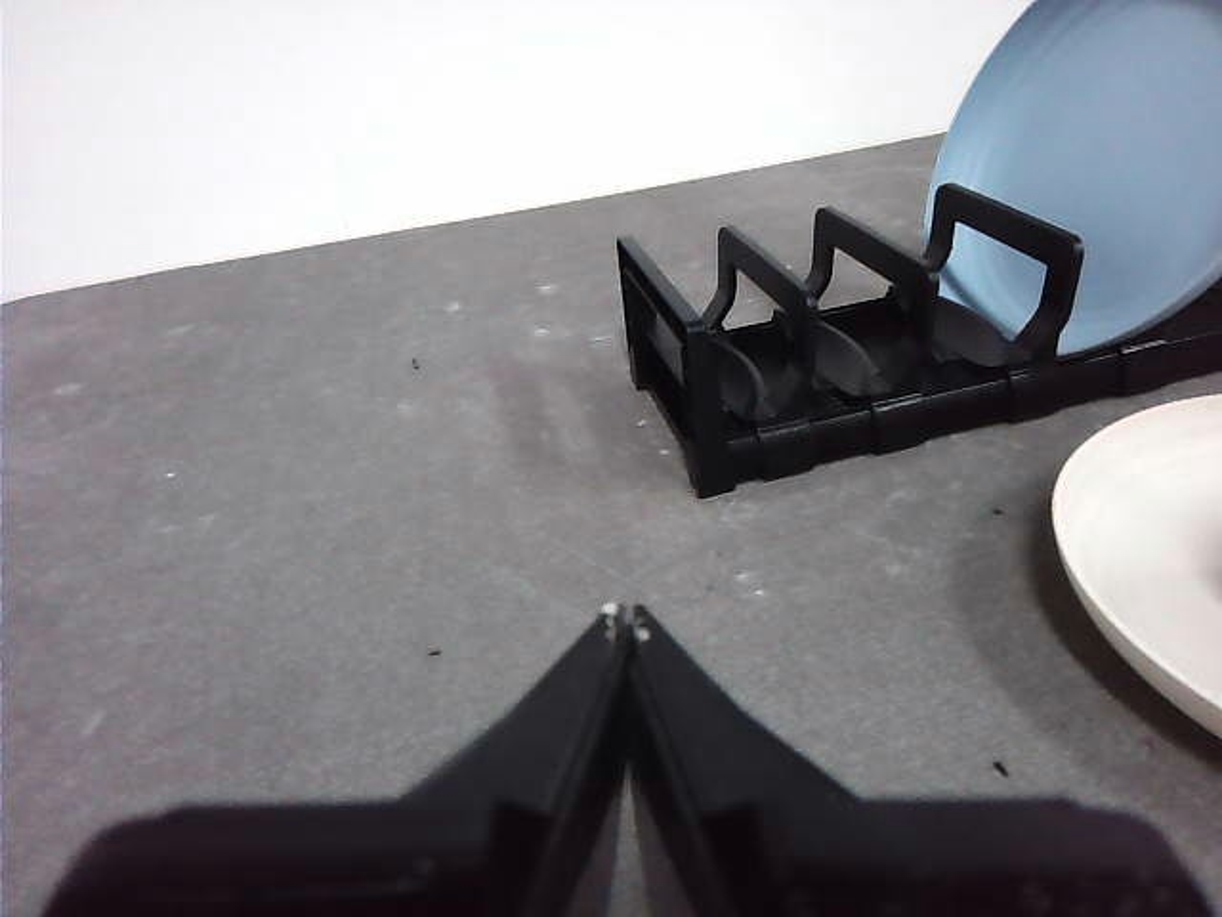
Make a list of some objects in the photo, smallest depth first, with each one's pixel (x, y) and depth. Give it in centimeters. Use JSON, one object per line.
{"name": "white plate", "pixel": [1137, 509], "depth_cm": 31.6}
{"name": "black dish rack", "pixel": [762, 383], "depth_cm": 38.6}
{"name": "light blue plate", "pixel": [1100, 121], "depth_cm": 41.5}

